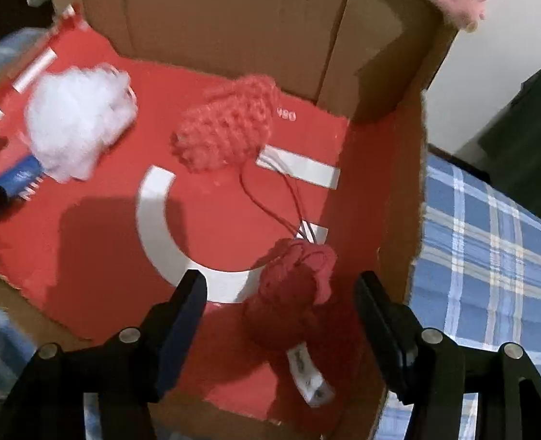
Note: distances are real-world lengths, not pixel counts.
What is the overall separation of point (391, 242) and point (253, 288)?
8.8 centimetres

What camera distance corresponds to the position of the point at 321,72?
229 millimetres

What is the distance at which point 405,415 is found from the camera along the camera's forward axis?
155 mm

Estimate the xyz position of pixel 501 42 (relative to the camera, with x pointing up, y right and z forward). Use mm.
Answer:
(607, 812, 665)

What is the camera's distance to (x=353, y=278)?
0.572 feet

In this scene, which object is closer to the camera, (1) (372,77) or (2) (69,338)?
(2) (69,338)

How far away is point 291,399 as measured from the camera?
15.2cm

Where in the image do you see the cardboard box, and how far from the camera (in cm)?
[232, 7], 19.8 cm

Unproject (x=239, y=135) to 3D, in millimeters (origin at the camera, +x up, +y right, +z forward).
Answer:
(58, -21, 198)

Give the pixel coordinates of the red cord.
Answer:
[275, 192]

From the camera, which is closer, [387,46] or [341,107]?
[387,46]

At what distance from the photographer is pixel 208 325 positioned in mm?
170

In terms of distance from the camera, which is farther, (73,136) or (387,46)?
(387,46)

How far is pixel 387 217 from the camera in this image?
17.4 centimetres

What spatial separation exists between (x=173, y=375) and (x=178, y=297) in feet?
0.089

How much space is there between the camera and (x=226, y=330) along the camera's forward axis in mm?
170

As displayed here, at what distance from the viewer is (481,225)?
23.0 cm

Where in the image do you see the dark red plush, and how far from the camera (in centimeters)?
[292, 298], 15.4 centimeters

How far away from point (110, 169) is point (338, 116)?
0.668 ft

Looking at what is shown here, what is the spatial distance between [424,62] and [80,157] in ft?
0.852
